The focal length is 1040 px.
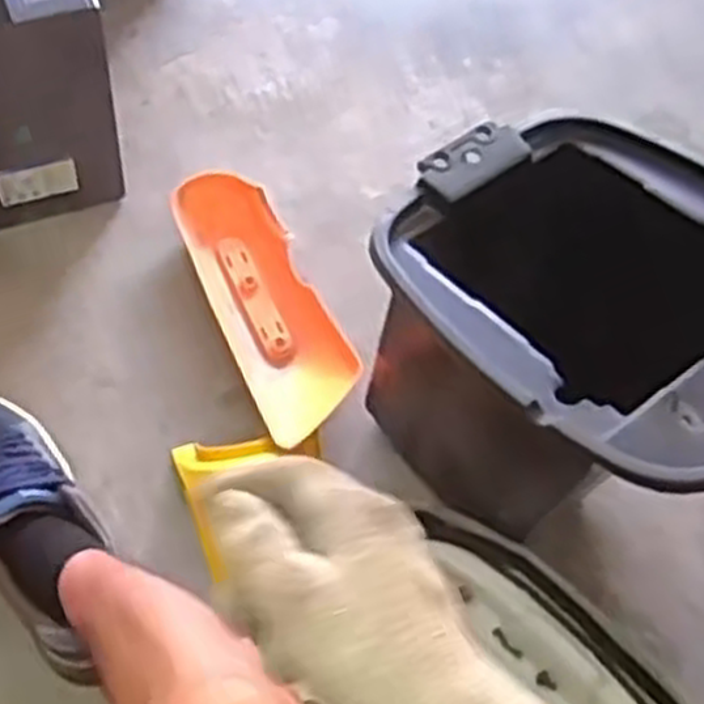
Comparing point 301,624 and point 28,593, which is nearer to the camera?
point 301,624

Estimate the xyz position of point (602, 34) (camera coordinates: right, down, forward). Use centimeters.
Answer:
(29.5, -37.6, 123.9)

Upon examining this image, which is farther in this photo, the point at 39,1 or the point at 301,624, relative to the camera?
the point at 39,1

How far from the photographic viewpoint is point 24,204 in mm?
1017

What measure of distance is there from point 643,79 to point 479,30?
0.657ft

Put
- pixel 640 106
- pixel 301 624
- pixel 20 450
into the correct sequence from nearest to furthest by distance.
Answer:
pixel 301 624 < pixel 20 450 < pixel 640 106

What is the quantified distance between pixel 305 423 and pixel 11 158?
1.278 feet

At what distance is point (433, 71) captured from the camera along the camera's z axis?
3.980 ft

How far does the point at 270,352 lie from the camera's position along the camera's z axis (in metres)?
0.99

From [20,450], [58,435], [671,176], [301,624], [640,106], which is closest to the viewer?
[301,624]

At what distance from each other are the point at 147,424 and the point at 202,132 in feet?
1.18

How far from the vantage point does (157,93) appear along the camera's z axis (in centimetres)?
116.2

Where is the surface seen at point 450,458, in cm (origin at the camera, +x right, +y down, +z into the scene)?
(8.0, 8.7, 86.2)

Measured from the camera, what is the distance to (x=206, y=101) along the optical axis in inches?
45.67

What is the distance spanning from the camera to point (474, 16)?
4.105 ft

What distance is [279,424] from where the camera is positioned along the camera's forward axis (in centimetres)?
89.2

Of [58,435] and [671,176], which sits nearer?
[671,176]

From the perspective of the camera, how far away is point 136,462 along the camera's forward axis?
94.5 cm

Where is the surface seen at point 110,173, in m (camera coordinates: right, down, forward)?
(-0.245, -0.181, 1.029)

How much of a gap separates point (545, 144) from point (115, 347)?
45.0 cm

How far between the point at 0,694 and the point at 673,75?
0.99m

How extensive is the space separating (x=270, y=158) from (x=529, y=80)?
1.079ft

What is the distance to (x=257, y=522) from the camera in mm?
426
